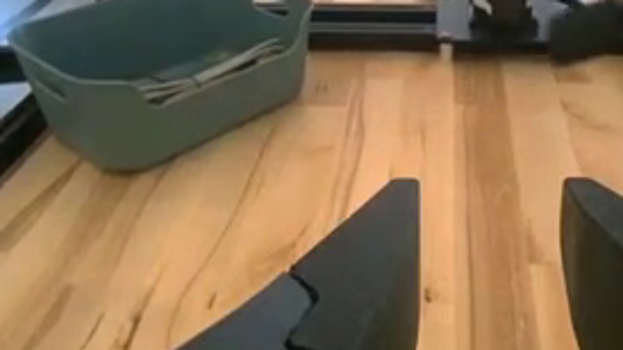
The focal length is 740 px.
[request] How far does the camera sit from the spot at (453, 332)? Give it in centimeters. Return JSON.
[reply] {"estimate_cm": 39.2}
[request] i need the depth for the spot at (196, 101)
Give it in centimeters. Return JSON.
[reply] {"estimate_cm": 54.0}
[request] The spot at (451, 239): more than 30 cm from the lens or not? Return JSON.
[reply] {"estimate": true}
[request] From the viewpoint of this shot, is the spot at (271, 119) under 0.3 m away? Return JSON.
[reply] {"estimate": false}
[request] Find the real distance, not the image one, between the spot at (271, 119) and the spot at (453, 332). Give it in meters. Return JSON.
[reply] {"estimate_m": 0.264}
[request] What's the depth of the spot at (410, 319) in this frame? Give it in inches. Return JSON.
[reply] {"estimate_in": 3.6}
